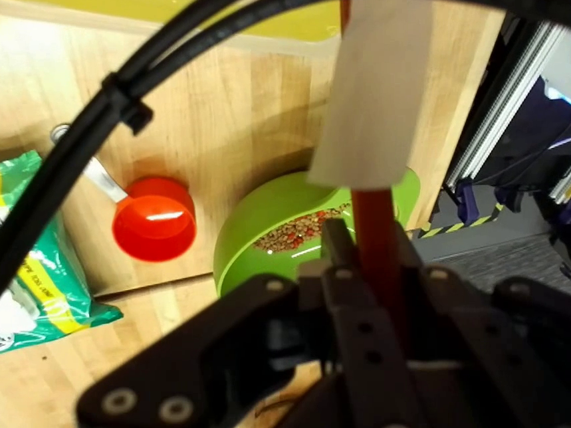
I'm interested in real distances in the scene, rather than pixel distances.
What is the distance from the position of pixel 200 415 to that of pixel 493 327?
60mm

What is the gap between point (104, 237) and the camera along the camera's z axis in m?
0.47

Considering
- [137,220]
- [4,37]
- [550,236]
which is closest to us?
[4,37]

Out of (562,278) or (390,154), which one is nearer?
(390,154)

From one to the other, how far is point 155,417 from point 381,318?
0.05 m

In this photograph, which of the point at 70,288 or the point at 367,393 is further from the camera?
the point at 70,288

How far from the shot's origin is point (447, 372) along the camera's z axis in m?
0.10

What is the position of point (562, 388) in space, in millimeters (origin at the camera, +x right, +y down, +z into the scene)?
(45, 28, 80)

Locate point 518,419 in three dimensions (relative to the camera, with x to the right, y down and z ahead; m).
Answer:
(0.035, 0.031, 0.075)

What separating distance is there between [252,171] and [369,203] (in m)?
0.33

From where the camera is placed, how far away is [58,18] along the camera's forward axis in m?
0.28

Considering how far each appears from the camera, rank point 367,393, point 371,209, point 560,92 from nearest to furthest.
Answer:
point 367,393 < point 371,209 < point 560,92

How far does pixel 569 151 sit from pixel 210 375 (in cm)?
97.8

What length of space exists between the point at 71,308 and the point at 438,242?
9.009ft

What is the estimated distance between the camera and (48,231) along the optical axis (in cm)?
39.7

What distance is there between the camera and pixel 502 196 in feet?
3.59

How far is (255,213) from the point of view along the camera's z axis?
0.42 metres

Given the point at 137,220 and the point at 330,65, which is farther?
the point at 137,220

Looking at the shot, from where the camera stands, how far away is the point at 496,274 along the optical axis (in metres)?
3.52

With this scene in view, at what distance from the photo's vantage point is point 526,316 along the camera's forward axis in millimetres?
116

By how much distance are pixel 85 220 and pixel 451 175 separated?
0.63 metres

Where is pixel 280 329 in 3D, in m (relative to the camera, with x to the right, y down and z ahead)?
(-0.001, 0.028, 0.118)

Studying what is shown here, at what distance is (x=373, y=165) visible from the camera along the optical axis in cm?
14.4
